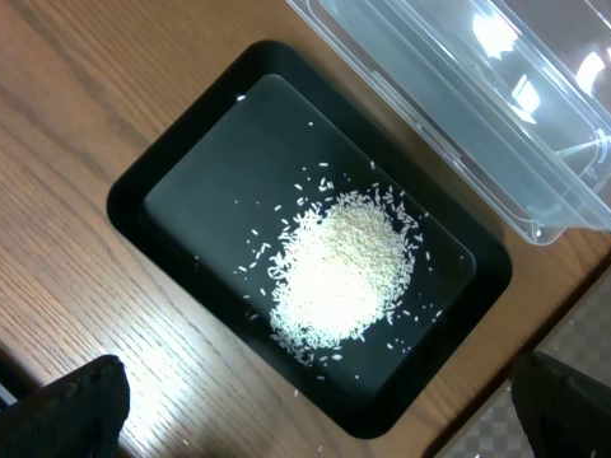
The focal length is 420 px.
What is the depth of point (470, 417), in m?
0.355
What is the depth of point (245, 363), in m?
0.338
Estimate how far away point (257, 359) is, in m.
0.340
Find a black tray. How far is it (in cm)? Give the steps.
Location: (270, 125)
Edges: (181, 117), (447, 356)
Size in the image = sqrt((447 - 181)^2 + (356 - 117)^2) = 358 px
Physical size ≈ 28.7 cm
Distance = focal length * physical size / size in the image = 420 * 28.7 / 358 = 33.7 cm
